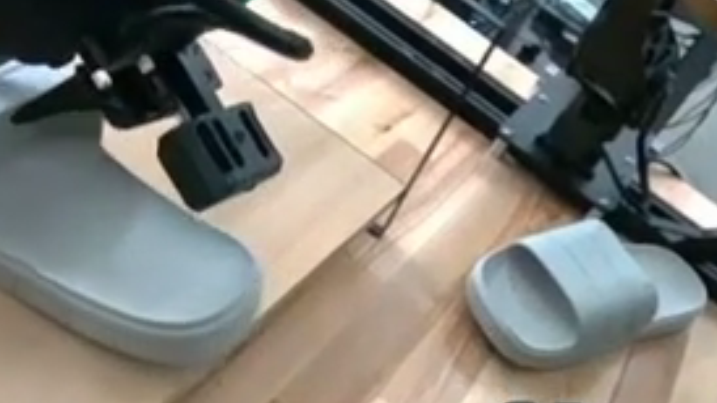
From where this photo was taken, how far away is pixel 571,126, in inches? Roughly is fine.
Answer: Pixel 571,126 sits about 30 in away.
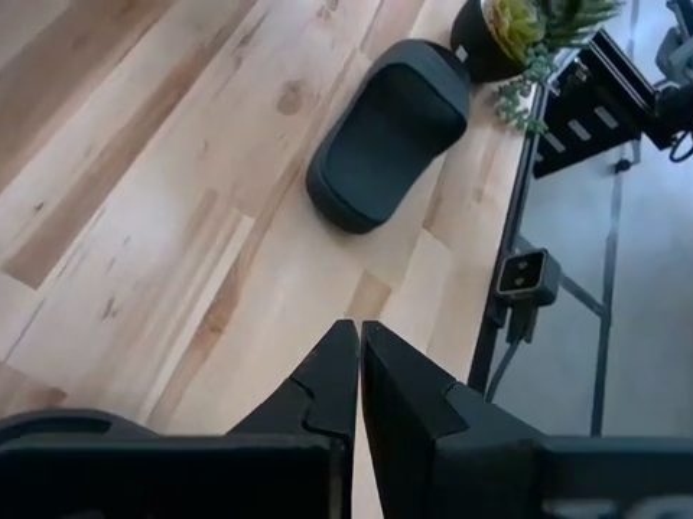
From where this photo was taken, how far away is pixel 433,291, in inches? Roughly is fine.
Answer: Pixel 433,291 sits about 16 in away.
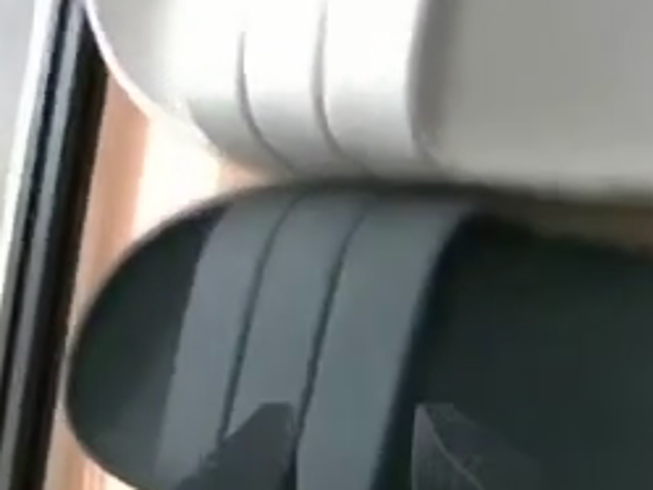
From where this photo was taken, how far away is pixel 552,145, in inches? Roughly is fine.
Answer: Pixel 552,145 sits about 7 in away.
